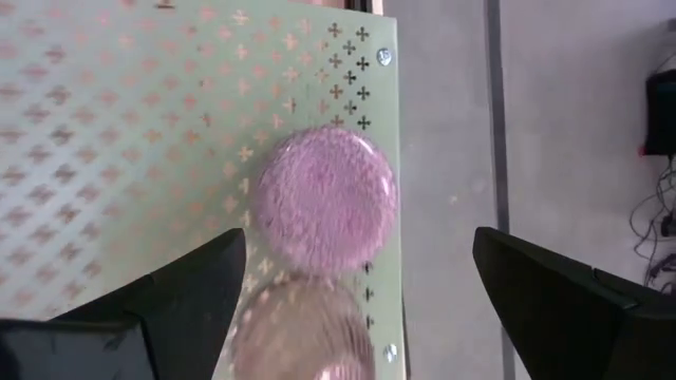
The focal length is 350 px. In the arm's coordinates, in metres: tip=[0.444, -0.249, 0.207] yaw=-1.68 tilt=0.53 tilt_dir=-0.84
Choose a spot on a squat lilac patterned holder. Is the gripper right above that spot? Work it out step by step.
Squat lilac patterned holder: at (327, 204)
Going straight down, the gripper lands at: (331, 236)
Gap right in the image: about -0.001 m
Gap up in the image: about 0.013 m
Image right, in the arm's axes = (cos(yaw), sin(yaw)) = (cos(-1.68), sin(-1.68)) = (-0.109, -0.994)
Image up, in the arm's axes = (-sin(yaw), cos(yaw)) = (0.994, -0.109)
Move = gap right * image right + gap up * image up = -0.001 * (-0.109, -0.994) + 0.013 * (0.994, -0.109) = (0.013, 0.000) m
Goal = tip + move = (0.444, -0.249) + (0.013, 0.000) = (0.457, -0.249) m
Distance to move = sqrt(0.013^2 + 0.000^2) = 0.013 m
Lined up (within 0.02 m)? 0.013 < 0.02, so yes
